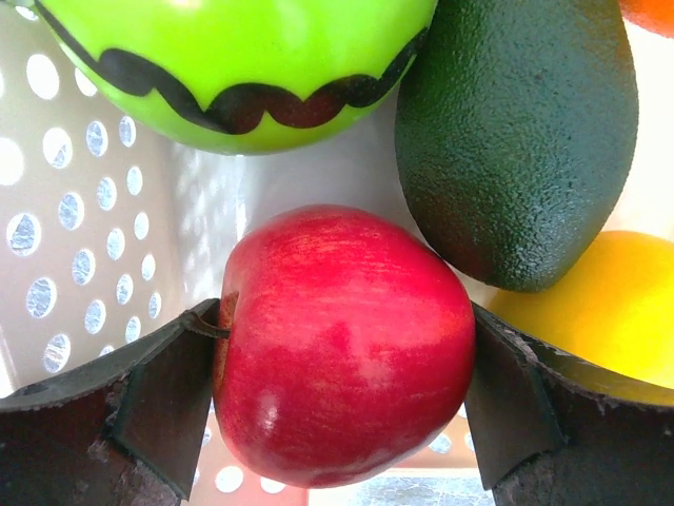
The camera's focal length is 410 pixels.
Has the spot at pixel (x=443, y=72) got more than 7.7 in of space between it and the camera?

Nope.

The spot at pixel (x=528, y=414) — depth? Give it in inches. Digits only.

3.0

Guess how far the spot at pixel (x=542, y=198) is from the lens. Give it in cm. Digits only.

9.8

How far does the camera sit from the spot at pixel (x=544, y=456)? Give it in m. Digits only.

0.072

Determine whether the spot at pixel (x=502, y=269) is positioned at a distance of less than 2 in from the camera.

Nope.

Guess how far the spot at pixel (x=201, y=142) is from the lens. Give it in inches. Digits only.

3.3

